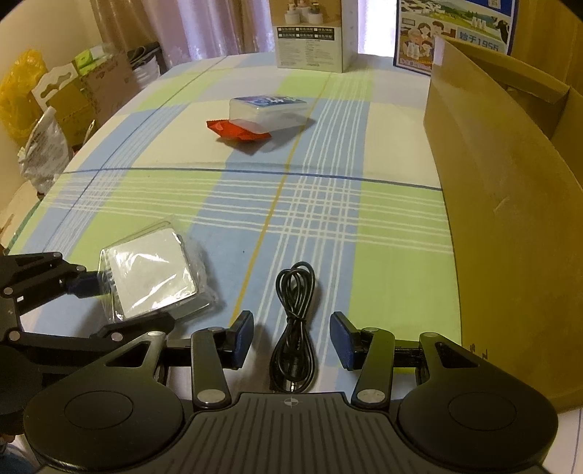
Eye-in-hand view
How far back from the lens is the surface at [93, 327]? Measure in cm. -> 18.0 cm
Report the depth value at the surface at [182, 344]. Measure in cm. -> 8.9 cm
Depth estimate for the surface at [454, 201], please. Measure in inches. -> 7.6 in
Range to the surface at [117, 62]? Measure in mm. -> 829 mm
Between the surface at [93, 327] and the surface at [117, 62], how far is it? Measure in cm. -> 129.8 cm
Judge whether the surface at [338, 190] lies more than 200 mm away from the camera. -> yep
